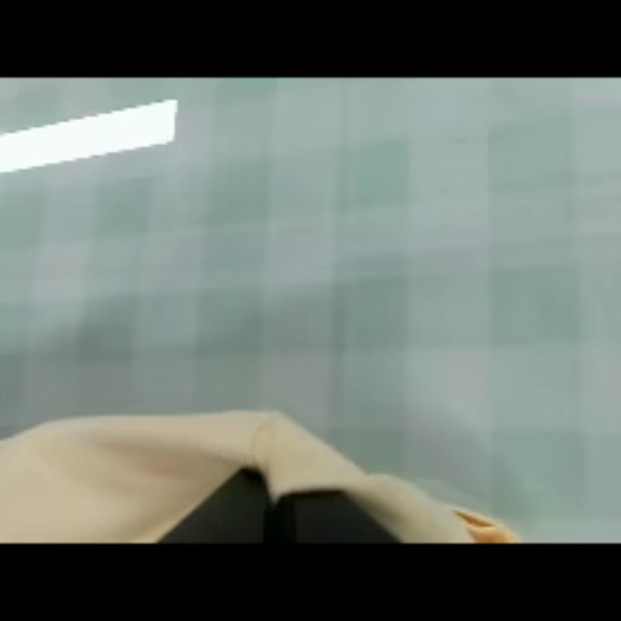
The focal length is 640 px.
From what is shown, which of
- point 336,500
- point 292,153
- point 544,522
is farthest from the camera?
point 292,153

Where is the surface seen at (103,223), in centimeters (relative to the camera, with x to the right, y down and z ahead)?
(-10.4, -7.8, 40.0)

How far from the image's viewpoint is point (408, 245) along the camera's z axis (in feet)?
1.06

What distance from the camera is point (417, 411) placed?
298 mm

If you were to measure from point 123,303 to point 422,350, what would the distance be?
0.18 meters

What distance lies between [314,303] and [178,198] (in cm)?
11.4

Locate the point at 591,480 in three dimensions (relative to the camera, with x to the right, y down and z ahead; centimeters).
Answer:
(13.4, 5.6, 26.5)

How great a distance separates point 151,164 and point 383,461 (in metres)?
0.23

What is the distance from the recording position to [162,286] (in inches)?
14.72

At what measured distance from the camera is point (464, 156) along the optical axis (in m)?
0.33

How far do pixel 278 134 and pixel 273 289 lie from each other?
9.5 cm

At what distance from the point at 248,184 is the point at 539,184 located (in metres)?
0.16

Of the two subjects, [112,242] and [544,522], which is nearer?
[544,522]

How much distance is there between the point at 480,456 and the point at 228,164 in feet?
0.71

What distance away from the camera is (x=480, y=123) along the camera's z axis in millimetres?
327

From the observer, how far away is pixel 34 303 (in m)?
0.41

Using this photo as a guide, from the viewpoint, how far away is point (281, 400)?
328mm

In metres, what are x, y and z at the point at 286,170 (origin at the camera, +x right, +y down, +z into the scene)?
(0.010, -0.100, 0.361)

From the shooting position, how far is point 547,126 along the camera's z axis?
31.4 cm

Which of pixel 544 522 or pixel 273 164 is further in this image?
pixel 273 164

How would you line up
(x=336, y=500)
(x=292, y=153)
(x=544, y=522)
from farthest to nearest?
1. (x=292, y=153)
2. (x=544, y=522)
3. (x=336, y=500)

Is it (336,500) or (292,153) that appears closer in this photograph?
(336,500)

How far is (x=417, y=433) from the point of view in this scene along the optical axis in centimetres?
29.5
